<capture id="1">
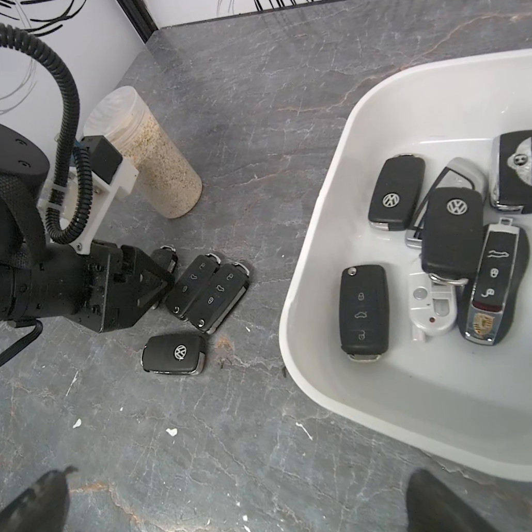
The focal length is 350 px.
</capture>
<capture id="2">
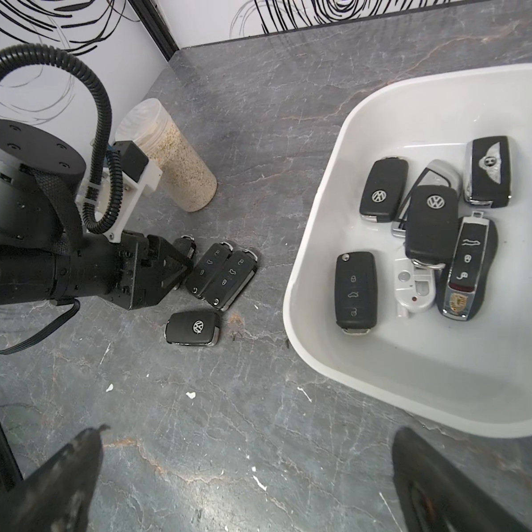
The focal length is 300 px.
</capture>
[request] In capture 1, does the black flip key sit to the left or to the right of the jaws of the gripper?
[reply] right
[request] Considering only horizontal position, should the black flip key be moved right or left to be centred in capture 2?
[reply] left
